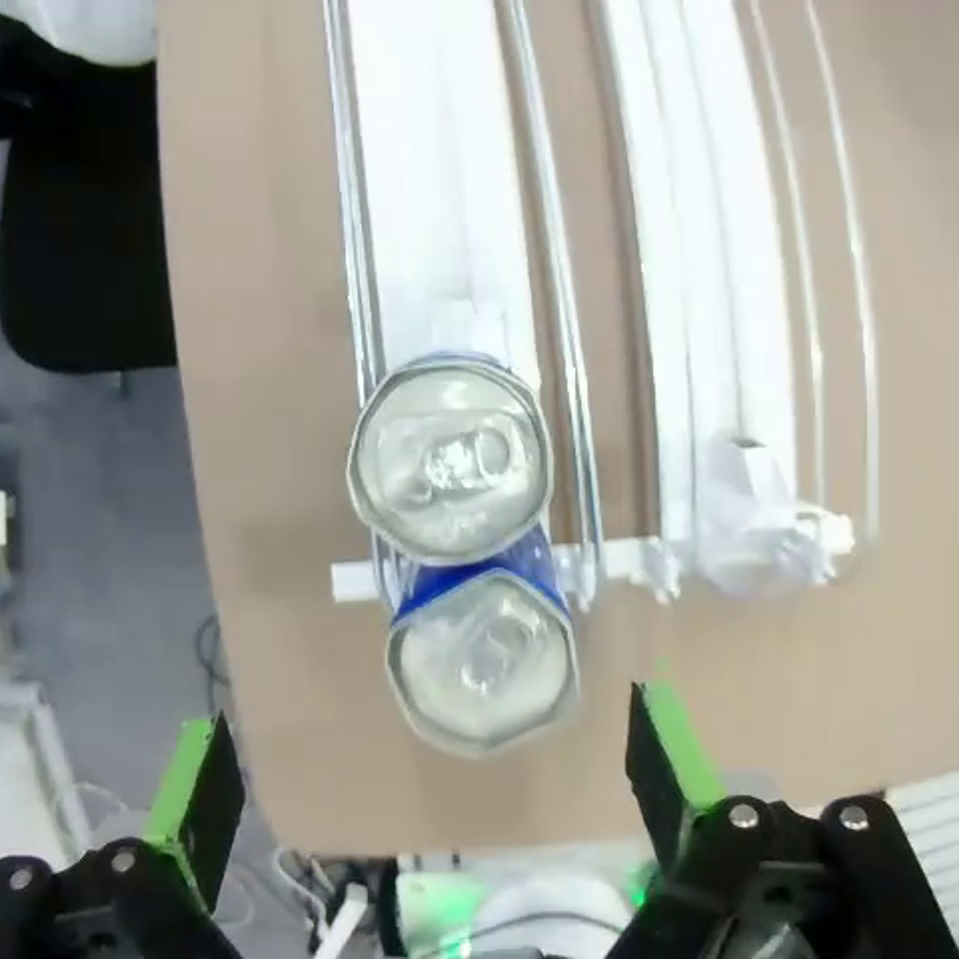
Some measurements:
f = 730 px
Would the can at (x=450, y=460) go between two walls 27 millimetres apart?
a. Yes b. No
b

